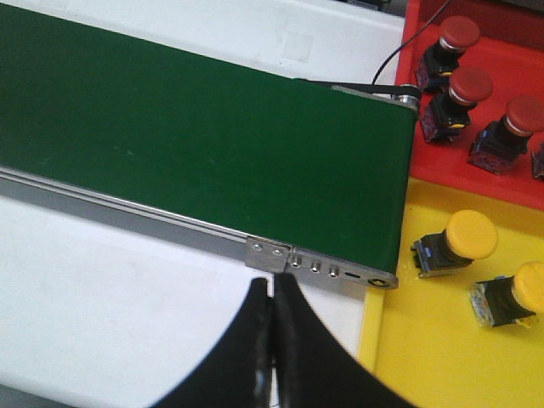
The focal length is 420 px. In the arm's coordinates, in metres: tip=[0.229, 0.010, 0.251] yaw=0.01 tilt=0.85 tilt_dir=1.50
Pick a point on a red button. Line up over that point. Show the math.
Red button: at (460, 31)
Spot straight below the gripper: (252, 379)
Offset right in the image ~ 0.190 m
Offset up in the image ~ 0.292 m
Image right, in the arm's axes = (cos(yaw), sin(yaw)) = (cos(0.01), sin(0.01)) = (1.000, 0.010)
Image up, in the arm's axes = (-sin(yaw), cos(yaw)) = (-0.010, 1.000)
Move = offset right * image right + offset up * image up = 0.190 * (1.000, 0.010) + 0.292 * (-0.010, 1.000) = (0.187, 0.294) m
Target = tip + move = (0.229, 0.010) + (0.187, 0.294) = (0.416, 0.304) m
Distance to move = sqrt(0.187**2 + 0.294**2) = 0.348 m
Lined up before the move (within 0.02 m)? 0.348 >= 0.02, so no
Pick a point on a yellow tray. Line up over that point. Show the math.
Yellow tray: at (426, 346)
Spot straight below the gripper: (252, 379)
Offset right in the image ~ 0.142 m
Offset up in the image ~ 0.025 m
Image right, in the arm's axes = (cos(yaw), sin(yaw)) = (cos(0.01), sin(0.01)) = (1.000, 0.010)
Image up, in the arm's axes = (-sin(yaw), cos(yaw)) = (-0.010, 1.000)
Move = offset right * image right + offset up * image up = 0.142 * (1.000, 0.010) + 0.025 * (-0.010, 1.000) = (0.142, 0.026) m
Target = tip + move = (0.229, 0.010) + (0.142, 0.026) = (0.371, 0.036) m
Distance to move = sqrt(0.142**2 + 0.026**2) = 0.144 m
Lined up before the move (within 0.02 m)? 0.144 >= 0.02, so no
